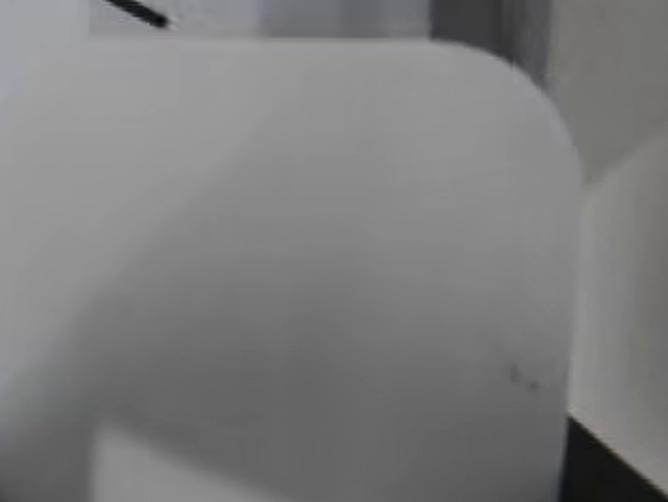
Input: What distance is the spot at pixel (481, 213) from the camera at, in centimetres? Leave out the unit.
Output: 9.2
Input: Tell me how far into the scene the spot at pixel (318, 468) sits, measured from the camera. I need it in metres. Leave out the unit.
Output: 0.095
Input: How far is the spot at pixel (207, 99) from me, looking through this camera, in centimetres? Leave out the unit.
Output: 8.9
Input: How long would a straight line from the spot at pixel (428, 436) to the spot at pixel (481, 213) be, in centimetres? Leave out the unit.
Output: 2.3
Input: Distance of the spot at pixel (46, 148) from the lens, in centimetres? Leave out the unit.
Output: 8.8
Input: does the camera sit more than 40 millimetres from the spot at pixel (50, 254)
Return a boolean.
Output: true
